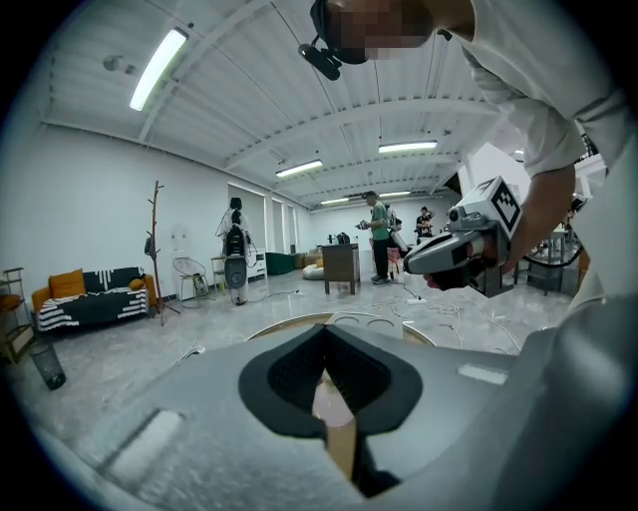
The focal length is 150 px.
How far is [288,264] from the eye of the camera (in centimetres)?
456.4

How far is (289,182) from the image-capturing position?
14.444 feet

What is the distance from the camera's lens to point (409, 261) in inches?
7.09

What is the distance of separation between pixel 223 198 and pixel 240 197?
681 millimetres

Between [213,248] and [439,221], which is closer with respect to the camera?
[213,248]

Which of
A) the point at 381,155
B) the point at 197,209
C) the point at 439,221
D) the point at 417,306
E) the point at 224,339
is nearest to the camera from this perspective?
the point at 224,339

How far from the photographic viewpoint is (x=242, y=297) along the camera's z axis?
199.7 cm

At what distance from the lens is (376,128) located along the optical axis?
2264 mm

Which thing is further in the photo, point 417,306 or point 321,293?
point 321,293

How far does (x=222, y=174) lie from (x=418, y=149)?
15.573ft

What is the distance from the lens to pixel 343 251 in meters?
2.208

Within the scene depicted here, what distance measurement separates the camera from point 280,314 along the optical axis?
1.625 m

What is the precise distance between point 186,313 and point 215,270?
122.5 centimetres

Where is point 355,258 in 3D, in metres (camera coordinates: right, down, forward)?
(0.555, 0.096, 2.372)

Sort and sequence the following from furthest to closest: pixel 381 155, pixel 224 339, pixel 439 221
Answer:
pixel 439 221, pixel 381 155, pixel 224 339

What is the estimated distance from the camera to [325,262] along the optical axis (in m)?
2.305

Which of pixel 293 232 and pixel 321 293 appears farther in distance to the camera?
pixel 293 232

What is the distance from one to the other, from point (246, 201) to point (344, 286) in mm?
3543

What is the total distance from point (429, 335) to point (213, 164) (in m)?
4.449

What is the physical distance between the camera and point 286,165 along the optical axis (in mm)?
3537

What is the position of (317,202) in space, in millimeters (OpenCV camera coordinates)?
(-123, -1927, 5523)

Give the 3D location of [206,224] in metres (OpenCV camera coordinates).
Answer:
(-2.373, -0.603, 2.676)

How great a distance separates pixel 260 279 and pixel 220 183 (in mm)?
2565
